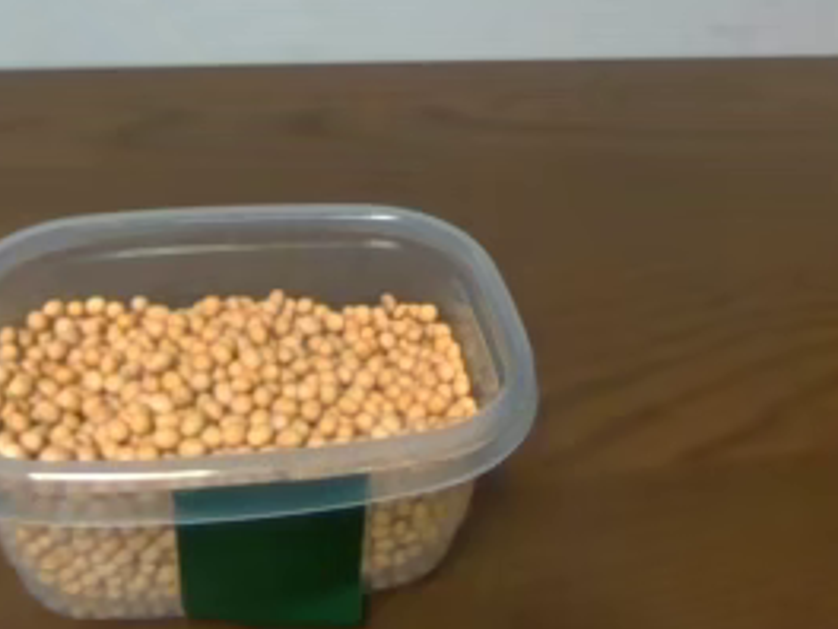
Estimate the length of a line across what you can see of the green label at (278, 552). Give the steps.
True size ≈ 4.5 cm
Endpoints: (179, 552), (360, 552)
Apparent size = 360 − 179 = 181 px
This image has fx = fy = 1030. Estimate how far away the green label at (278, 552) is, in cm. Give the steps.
Distance = focal length × true size / apparent size = 1030 × 4.5 / 181 = 25.6 cm
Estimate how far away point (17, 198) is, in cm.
46.8
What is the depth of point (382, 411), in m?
0.27
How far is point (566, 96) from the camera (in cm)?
59.6
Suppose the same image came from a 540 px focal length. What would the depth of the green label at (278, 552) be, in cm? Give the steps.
Distance = focal length × true size / apparent size = 540 × 4.5 / 181 = 13.4 cm
